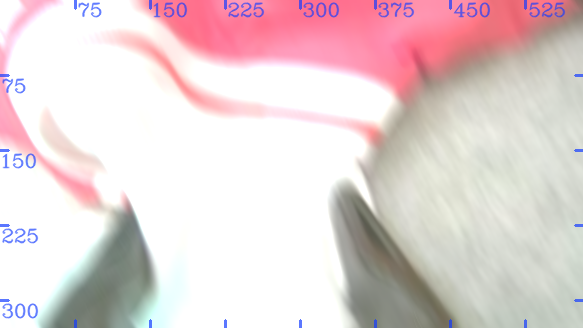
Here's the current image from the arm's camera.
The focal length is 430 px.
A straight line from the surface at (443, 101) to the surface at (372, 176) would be 1.0 inches long.
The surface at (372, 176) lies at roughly 4.2 inches from the camera.
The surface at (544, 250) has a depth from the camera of 3.6 inches.
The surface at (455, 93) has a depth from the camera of 4.4 inches.
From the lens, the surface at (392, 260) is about 3.3 inches away.
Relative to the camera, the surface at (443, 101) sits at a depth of 4.4 inches.
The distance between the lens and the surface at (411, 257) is 3.8 inches.
